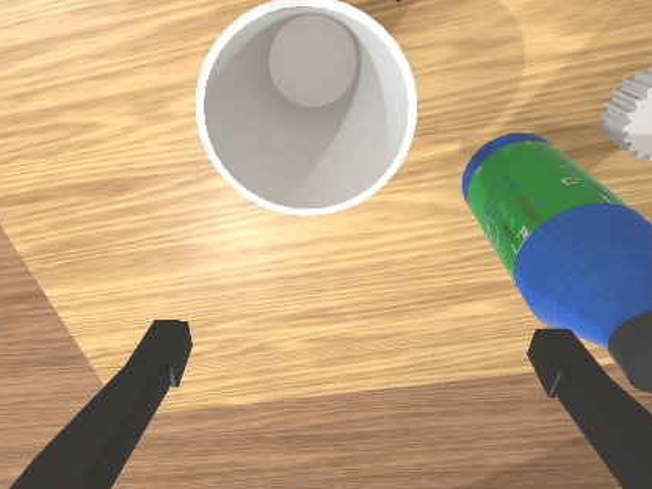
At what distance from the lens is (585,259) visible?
0.614 ft

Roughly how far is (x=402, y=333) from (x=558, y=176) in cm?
19.4

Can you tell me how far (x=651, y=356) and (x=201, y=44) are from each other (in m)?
0.262

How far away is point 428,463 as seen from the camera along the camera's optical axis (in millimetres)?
481

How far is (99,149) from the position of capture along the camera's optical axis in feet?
0.944

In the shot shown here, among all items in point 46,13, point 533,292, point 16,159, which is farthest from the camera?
point 16,159

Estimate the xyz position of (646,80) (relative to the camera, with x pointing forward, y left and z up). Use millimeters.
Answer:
(255, -183, 94)

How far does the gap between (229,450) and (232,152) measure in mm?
391

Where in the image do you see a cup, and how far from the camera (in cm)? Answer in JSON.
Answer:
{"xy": [306, 105], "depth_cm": 26.9}

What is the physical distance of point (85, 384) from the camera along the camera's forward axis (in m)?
0.417

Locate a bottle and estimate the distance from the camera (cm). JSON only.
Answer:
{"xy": [585, 260], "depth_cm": 18.7}

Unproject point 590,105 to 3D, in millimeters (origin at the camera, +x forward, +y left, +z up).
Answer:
(274, -162, 86)

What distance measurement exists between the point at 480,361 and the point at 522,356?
3.6cm

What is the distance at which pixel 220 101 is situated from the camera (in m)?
0.178

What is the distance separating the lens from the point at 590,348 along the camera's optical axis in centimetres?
38.8

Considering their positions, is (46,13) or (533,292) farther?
(46,13)

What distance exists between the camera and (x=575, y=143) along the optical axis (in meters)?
0.287

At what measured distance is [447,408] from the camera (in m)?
0.432
